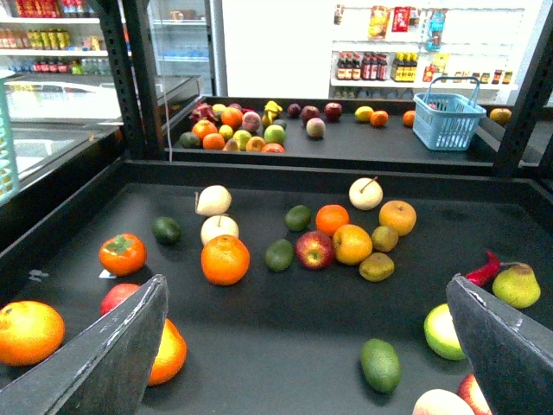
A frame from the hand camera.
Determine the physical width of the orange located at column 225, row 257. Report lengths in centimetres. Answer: 9.4 cm
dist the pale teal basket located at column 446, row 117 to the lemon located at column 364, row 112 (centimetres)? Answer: 49.5 cm
